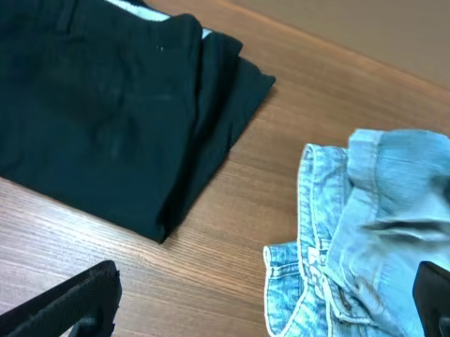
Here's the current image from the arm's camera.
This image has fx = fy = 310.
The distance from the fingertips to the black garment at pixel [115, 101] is 29.6 centimetres.
